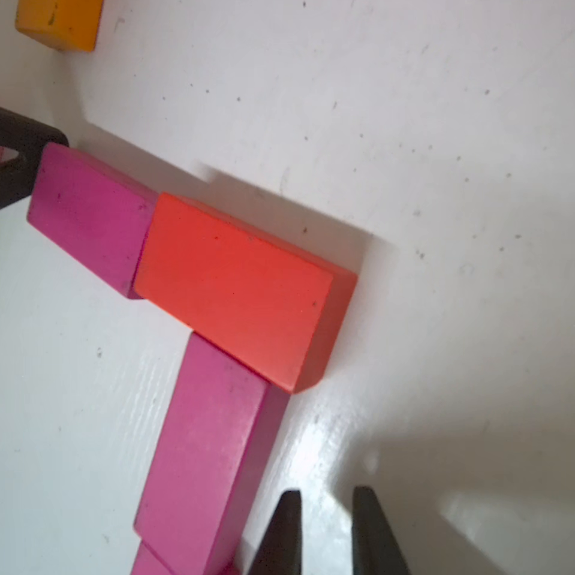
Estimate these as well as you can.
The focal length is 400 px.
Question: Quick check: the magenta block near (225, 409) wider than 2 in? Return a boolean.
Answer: false

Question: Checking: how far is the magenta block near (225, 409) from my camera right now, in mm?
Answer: around 102 mm

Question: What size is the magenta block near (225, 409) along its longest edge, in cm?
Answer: around 6.0 cm

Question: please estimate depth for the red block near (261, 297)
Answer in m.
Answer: around 0.094 m

